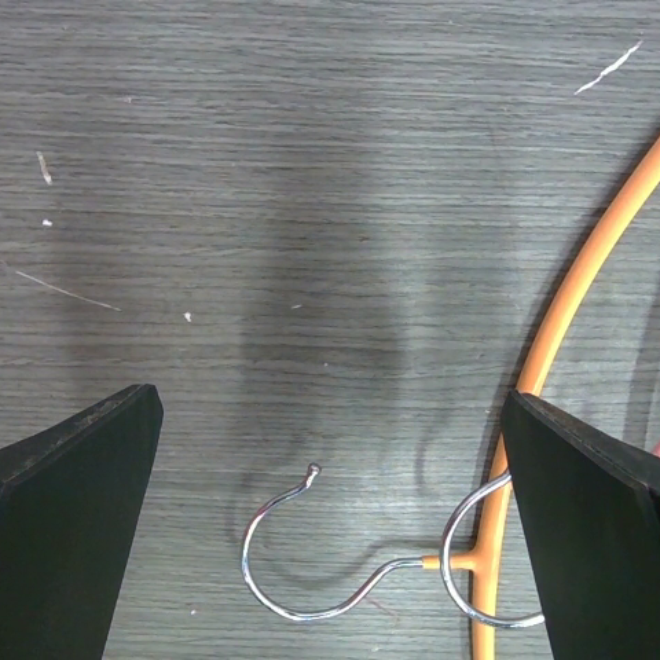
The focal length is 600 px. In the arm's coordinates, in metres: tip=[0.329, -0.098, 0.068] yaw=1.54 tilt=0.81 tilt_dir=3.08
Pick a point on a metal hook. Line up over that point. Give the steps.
Metal hook: pixel (411, 563)
Spot straight below the gripper: (325, 375)
Gap right in the image: about 0.029 m
Gap up in the image: about -0.064 m
Image right, in the arm's axes = (cos(yaw), sin(yaw)) = (cos(1.54), sin(1.54)) = (0.031, 1.000)
Image up, in the arm's axes = (-sin(yaw), cos(yaw)) = (-1.000, 0.031)
Move = gap right * image right + gap up * image up = 0.029 * (0.031, 1.000) + (-0.064) * (-1.000, 0.031) = (0.065, 0.027) m
Target = tip + move = (0.329, -0.098) + (0.065, 0.027) = (0.394, -0.071) m
Length of the move = sqrt(0.065^2 + 0.027^2) = 0.070 m
Lined up before moving (within 0.02 m)? 0.070 >= 0.02, so no
